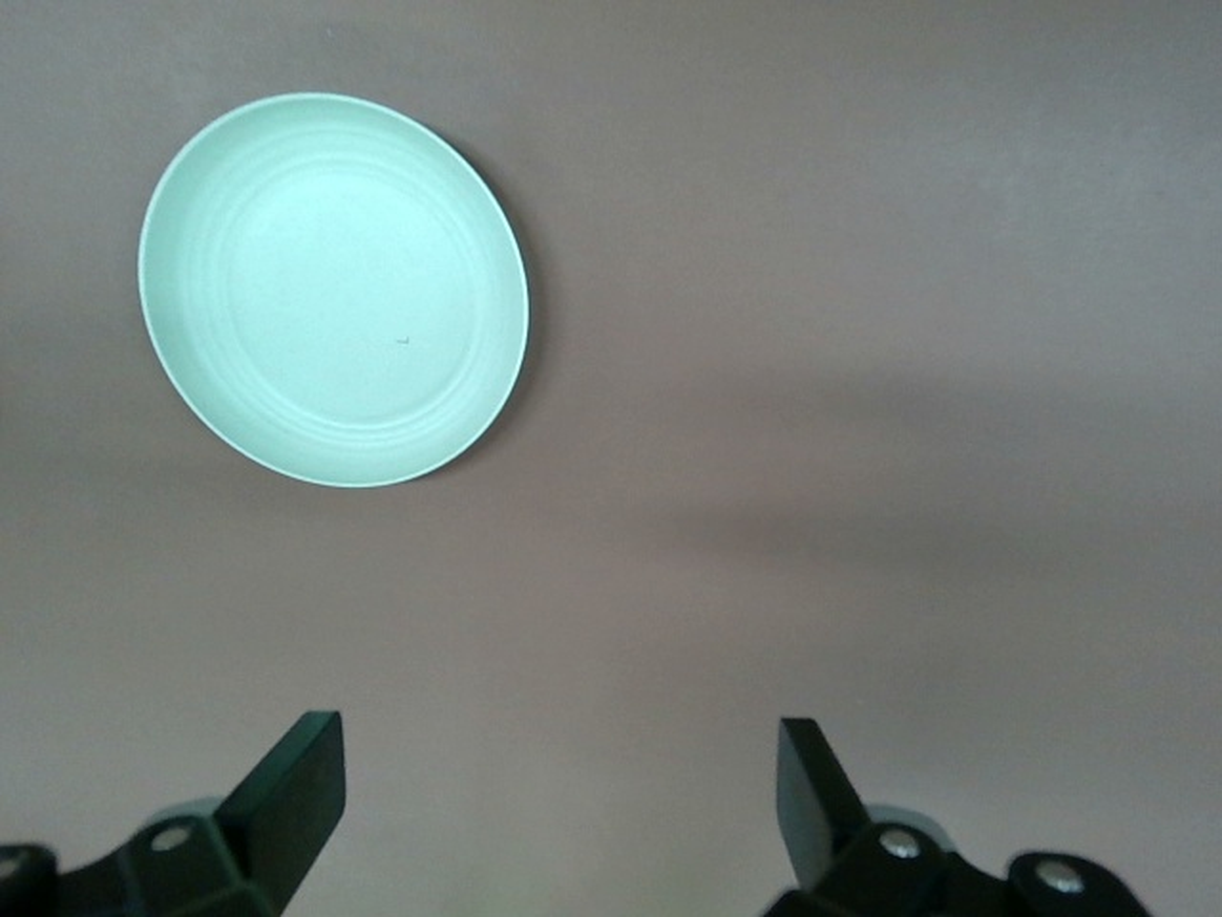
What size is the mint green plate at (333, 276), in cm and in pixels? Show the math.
True size ~ 22.6 cm
Edges: (334, 96), (334, 484)
Size in the image = 484 - 96 = 388 px
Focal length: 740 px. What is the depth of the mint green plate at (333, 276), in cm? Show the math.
Depth = focal length * true size / size in the image = 740 * 22.6 / 388 = 43.1 cm
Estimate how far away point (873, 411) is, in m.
0.476
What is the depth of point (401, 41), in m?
0.412
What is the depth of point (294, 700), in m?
0.542
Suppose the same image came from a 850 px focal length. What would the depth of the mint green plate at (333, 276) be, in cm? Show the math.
Depth = focal length * true size / size in the image = 850 * 22.6 / 388 = 49.5 cm
